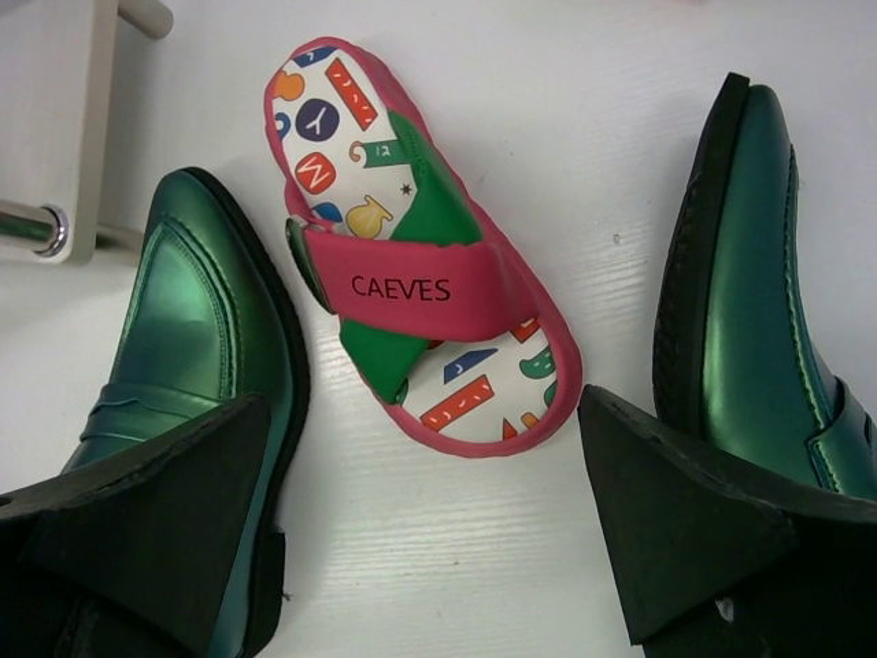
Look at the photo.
If the flip-flop at pixel (458, 339) and the loafer at pixel (211, 335) traded places in a tray, with the loafer at pixel (211, 335) moving to where the flip-flop at pixel (458, 339) is, which way in the image would the loafer at pixel (211, 335) move, left or right?
=> right
In image pixels, stepping by dx = x of the loafer at pixel (211, 335) minus x of the flip-flop at pixel (458, 339) moves you which way, left or right?
=> left
